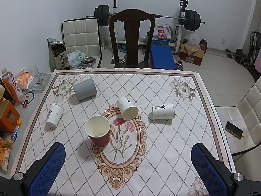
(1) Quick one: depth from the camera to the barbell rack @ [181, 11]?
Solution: 1813 mm
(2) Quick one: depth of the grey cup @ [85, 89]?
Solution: 675 mm
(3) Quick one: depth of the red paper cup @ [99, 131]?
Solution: 514 mm
